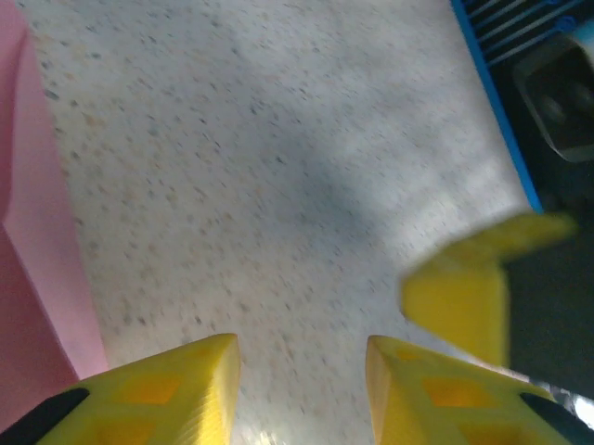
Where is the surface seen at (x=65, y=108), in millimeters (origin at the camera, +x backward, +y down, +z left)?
(-144, -45, 93)

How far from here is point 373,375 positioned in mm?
86

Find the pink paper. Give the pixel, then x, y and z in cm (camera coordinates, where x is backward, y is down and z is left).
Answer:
[32, 241], at (-12.7, 0.7, 9.4)

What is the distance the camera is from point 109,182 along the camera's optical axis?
0.15m

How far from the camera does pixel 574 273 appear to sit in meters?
0.11

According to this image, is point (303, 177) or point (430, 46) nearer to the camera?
point (303, 177)

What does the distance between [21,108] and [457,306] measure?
17.3cm

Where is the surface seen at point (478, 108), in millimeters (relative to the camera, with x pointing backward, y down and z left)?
(-442, -141, -224)

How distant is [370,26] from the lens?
0.32 m

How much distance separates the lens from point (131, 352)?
13.9 cm

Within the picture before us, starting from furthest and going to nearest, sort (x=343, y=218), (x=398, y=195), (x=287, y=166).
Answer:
(x=398, y=195) > (x=343, y=218) > (x=287, y=166)

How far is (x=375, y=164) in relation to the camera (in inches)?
10.76

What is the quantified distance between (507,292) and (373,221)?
5.77 inches

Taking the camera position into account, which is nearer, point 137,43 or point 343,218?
point 137,43

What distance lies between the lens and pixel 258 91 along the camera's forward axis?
0.21m

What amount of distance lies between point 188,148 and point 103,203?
0.159ft

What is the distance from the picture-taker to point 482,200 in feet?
1.26
